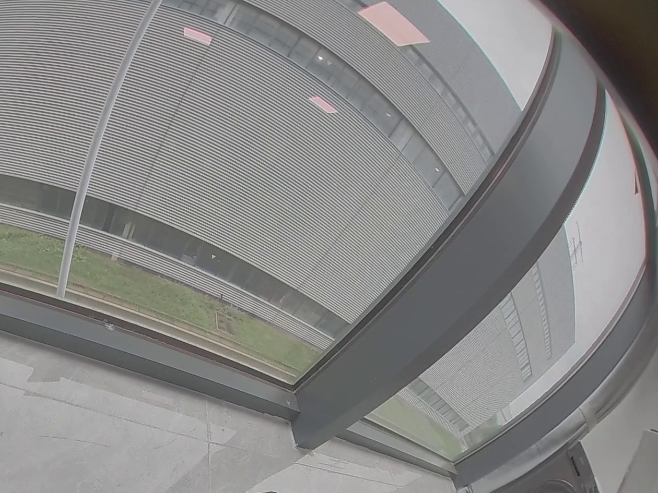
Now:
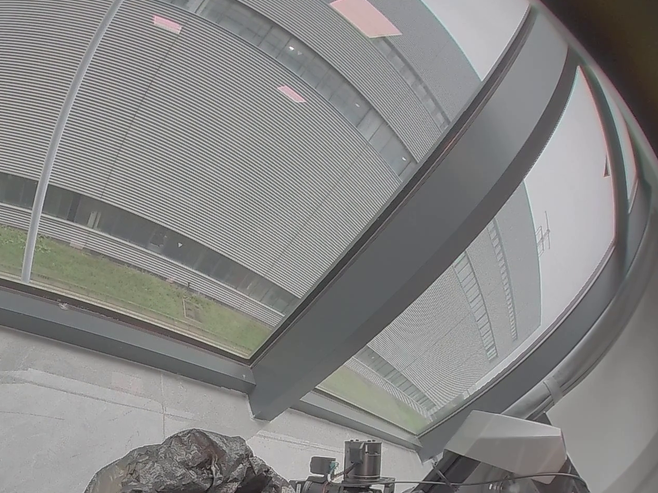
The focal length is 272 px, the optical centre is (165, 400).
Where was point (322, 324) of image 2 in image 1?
[372, 355]
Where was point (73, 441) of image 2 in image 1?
[118, 469]
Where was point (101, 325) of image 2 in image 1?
[147, 348]
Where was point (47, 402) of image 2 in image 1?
[92, 427]
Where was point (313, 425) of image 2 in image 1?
[353, 453]
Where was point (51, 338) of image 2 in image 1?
[96, 359]
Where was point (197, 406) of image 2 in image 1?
[241, 433]
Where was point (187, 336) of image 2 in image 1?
[232, 360]
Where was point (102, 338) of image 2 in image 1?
[148, 361]
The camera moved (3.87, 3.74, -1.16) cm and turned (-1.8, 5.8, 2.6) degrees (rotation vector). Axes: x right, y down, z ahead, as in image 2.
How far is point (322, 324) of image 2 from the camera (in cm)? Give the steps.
Same point in image 1: (372, 355)
Lens distortion: too large to triangulate
Depth by eye ≈ 54.6 cm
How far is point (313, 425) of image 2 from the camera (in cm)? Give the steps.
Same point in image 1: (353, 453)
Lens distortion: too large to triangulate
Depth by eye ≈ 83.6 cm
